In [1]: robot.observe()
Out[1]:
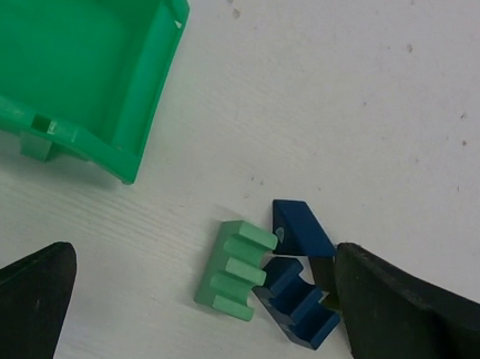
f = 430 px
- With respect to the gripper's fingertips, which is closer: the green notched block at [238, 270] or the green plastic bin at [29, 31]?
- the green notched block
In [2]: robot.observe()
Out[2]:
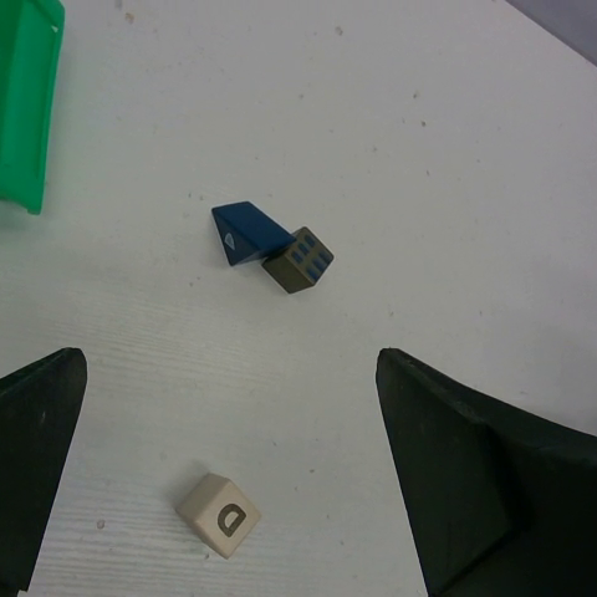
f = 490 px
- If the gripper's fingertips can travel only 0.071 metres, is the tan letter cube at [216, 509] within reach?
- no
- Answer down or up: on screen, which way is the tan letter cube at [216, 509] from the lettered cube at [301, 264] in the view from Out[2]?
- down
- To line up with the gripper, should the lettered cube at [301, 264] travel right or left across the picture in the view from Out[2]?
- left
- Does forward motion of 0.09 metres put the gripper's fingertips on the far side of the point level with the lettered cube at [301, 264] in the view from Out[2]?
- no
